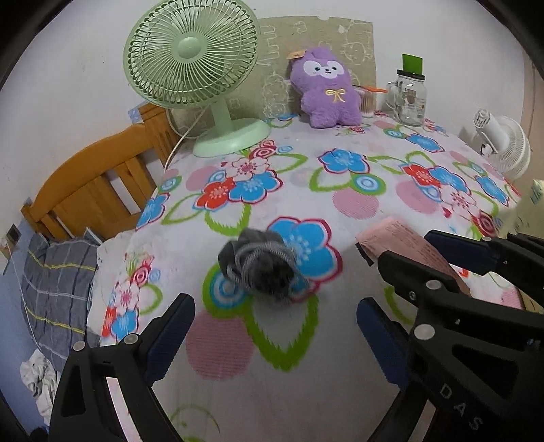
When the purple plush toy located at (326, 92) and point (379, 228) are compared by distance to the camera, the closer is point (379, 228).
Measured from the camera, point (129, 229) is 25 inches away.
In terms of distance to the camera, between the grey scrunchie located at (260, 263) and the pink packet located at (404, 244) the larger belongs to the grey scrunchie.
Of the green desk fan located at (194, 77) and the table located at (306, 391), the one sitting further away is the green desk fan.
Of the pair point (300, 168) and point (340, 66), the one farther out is point (340, 66).
